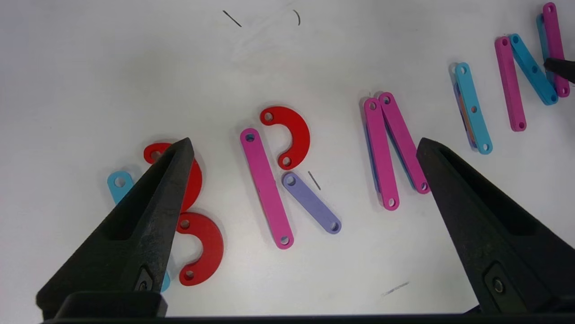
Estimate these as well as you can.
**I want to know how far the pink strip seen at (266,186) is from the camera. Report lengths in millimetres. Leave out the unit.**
299

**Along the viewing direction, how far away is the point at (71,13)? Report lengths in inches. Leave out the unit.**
10.5

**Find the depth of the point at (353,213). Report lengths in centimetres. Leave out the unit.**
33.3

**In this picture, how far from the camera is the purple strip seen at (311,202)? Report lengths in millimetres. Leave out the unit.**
315

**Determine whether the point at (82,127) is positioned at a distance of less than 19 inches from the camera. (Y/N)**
Y

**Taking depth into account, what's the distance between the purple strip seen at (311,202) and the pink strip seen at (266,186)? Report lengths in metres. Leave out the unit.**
0.054

